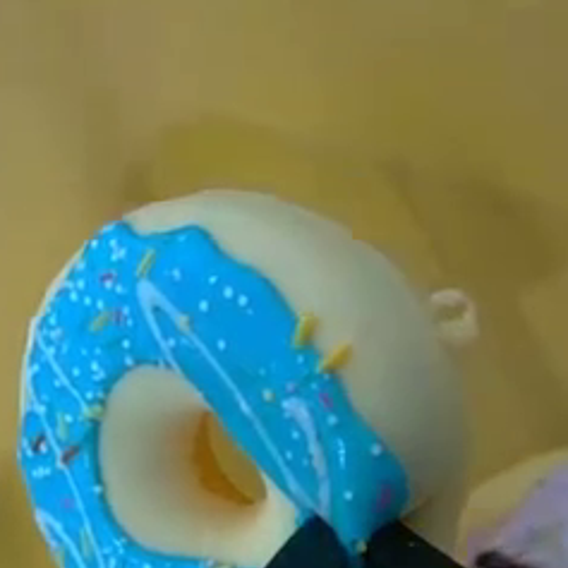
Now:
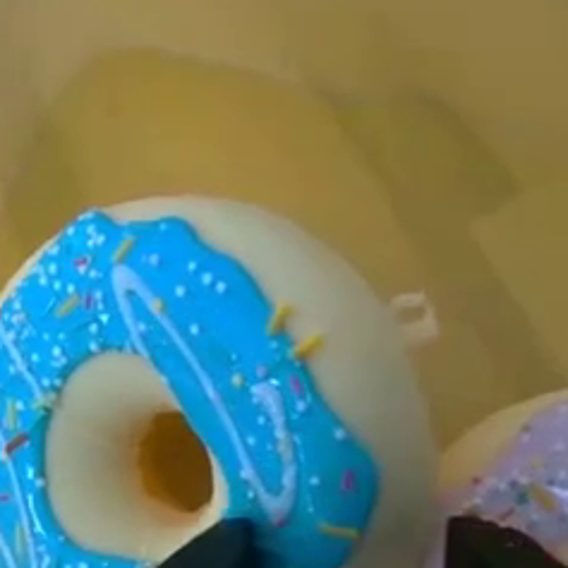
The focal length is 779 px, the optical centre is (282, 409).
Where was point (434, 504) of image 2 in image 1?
[465, 535]
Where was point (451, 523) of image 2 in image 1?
[477, 561]
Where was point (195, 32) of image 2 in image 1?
[268, 104]
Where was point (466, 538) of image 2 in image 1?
on the gripper
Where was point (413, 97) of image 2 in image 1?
[458, 171]
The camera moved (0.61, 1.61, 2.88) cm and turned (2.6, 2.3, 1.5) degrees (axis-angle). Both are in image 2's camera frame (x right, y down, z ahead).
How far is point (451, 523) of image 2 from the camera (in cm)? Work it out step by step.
Same point in image 1: (477, 561)
Lens distortion: small
Corrected for the turn = (477, 561) rotated by (-2.6, -2.3, -1.5) degrees = (450, 592)
Disparity in y = 592 - 523 = 69 px
Pixels from centre = 592 - 409 = 183 px
Depth = (focal length · move down - pixels from centre · move ahead) / disparity = (779 · 1.61 - 183 · 2.88) / 69 = (1254.19 - 527.04) / 69 = 727.15 / 69 = 10.5 cm
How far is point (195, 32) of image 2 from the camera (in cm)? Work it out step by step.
Same point in image 1: (268, 104)
Lens distortion: small
Corrected for the turn = (268, 104) rotated by (-2.6, -2.3, -1.5) degrees = (230, 144)
Disparity in y = 144 - 32 = 112 px
Pixels from centre = 144 - 409 = -265 px
Depth = (focal length · move down - pixels from centre · move ahead) / disparity = (779 · 1.61 - (-265) · 2.88) / 112 = (1254.19 - (-763.2)) / 112 = 2017.39 / 112 = 18.0 cm
